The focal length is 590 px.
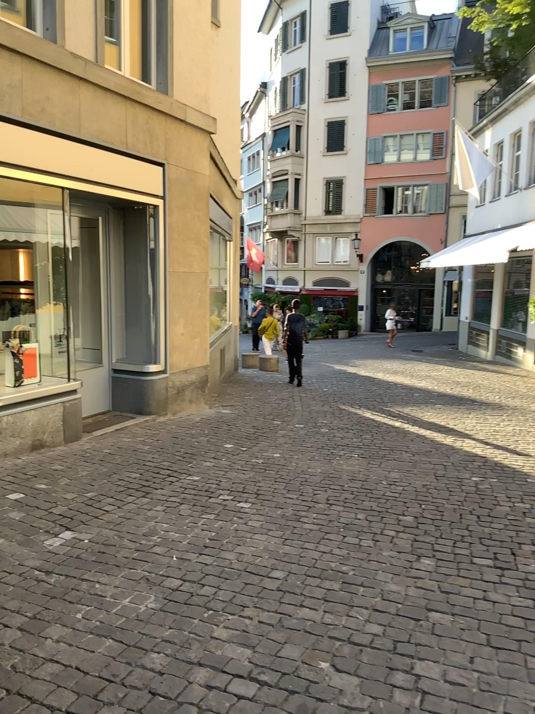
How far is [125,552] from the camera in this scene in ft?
10.6

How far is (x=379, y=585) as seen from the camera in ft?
9.50

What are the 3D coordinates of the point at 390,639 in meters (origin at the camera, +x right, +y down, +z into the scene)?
(0.51, 1.19, 2.43)

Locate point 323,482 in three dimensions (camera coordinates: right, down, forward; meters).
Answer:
(0.44, 1.03, 4.59)

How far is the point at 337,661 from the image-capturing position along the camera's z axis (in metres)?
2.28

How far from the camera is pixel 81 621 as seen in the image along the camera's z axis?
2516 millimetres

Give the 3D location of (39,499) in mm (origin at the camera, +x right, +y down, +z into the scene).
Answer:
(-1540, 1015, 4004)

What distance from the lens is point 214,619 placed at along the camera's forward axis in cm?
256

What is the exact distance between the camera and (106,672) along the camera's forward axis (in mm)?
2186

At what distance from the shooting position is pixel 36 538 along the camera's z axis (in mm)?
3393

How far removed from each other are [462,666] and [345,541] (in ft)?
4.06

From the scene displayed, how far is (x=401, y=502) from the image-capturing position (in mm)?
4164

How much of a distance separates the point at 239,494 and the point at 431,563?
154 centimetres

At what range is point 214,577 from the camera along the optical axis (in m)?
2.95
